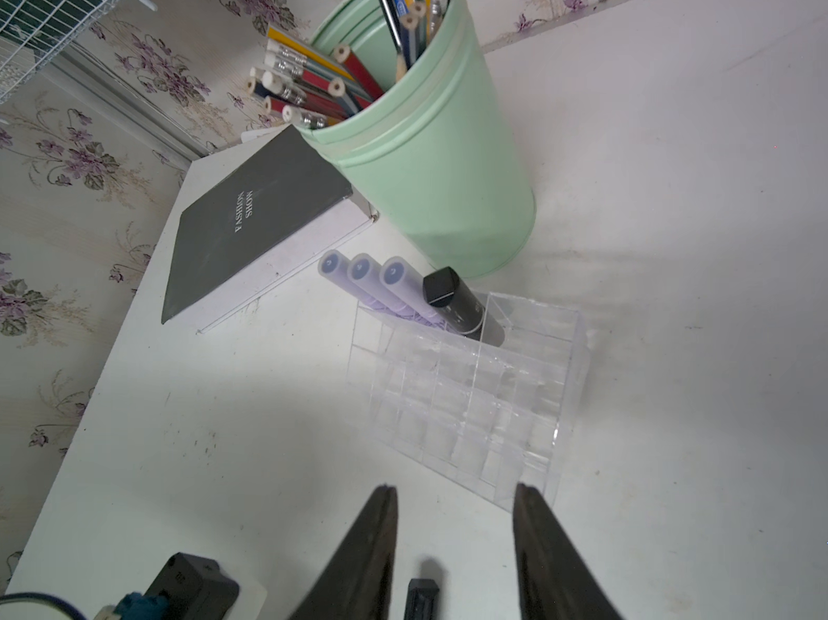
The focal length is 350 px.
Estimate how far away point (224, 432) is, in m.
0.345
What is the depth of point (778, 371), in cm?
18.5
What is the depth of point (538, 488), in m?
0.212
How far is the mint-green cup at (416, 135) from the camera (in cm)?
19.2
